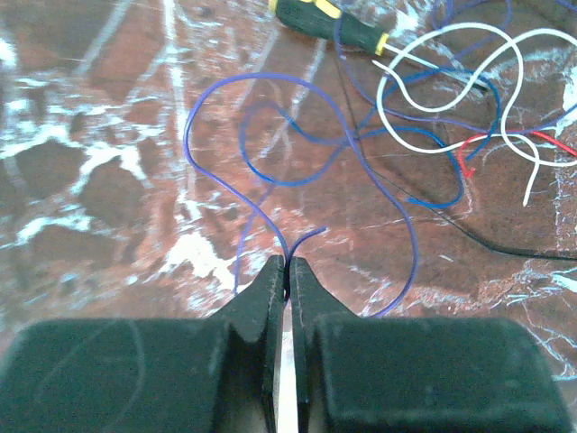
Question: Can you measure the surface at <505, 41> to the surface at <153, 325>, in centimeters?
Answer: Straight line: 28 centimeters.

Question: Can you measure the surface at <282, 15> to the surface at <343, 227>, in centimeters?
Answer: Straight line: 15 centimeters.

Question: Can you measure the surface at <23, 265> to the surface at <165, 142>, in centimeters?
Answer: Straight line: 20 centimeters.

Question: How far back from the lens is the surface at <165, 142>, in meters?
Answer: 0.29 meters from the camera.

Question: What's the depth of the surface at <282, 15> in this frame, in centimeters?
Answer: Depth: 24 centimeters.

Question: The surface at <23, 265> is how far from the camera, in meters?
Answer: Depth: 0.34 meters.

